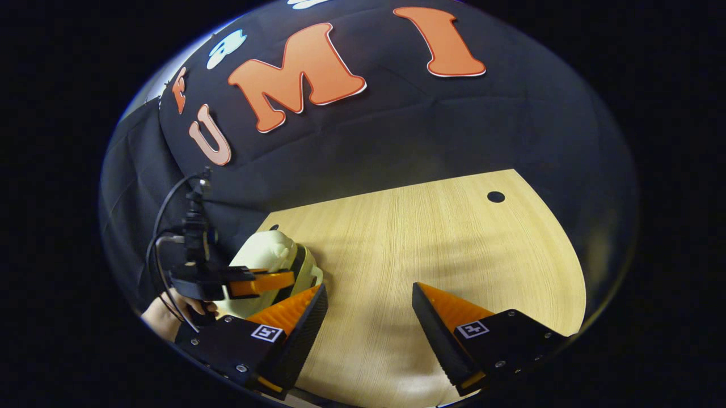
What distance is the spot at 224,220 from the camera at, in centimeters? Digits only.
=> 73.2
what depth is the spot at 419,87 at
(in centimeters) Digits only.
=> 32.5
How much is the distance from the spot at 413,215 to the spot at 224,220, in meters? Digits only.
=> 0.882
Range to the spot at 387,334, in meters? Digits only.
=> 0.265
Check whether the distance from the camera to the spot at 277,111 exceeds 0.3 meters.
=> yes
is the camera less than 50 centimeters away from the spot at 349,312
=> yes
